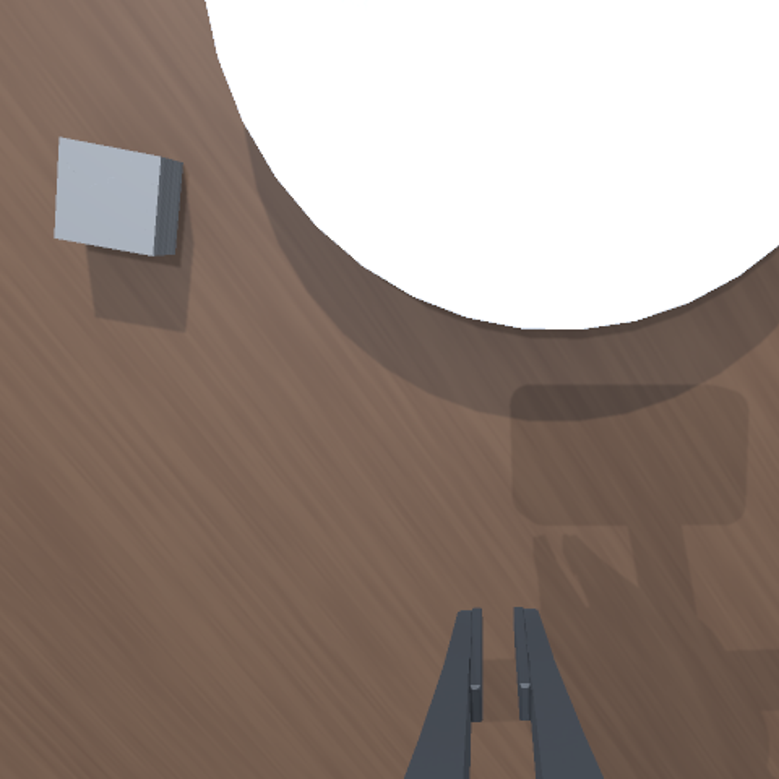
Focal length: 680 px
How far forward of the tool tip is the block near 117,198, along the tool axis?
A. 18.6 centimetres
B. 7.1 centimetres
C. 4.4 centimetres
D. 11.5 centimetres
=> D.
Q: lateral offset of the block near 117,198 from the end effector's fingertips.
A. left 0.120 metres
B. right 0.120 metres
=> A.
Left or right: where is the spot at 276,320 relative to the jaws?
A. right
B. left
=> B.
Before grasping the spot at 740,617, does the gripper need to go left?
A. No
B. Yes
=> A.
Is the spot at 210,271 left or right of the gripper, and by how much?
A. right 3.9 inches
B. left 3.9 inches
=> B.
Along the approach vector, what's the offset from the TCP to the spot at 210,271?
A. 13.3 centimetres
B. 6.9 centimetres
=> A.
